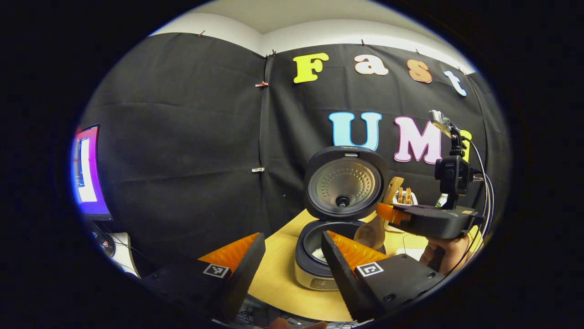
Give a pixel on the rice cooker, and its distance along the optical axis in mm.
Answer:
(319, 265), 238 mm

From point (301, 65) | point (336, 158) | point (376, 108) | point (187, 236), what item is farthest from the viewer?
point (301, 65)

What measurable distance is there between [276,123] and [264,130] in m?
0.106

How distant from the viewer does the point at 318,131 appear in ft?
2.958

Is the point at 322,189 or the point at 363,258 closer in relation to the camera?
the point at 363,258

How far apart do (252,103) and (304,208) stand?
0.944 m

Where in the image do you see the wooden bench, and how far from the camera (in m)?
[283, 274], 0.335 m

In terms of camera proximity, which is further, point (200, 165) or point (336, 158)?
point (200, 165)

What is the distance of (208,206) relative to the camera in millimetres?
695

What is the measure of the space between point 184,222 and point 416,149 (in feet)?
4.590

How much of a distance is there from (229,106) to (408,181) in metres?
1.228

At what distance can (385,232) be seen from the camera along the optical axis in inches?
20.35

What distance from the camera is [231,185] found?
0.840 meters

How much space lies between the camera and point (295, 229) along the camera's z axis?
2.065 ft

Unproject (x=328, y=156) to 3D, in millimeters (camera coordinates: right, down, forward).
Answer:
(84, -29, 338)

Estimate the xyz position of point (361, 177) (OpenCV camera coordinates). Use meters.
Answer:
(0.183, 0.031, 0.363)

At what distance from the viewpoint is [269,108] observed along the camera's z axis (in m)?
0.995

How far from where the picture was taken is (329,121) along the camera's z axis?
2.818 feet

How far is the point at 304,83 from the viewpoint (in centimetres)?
86.7
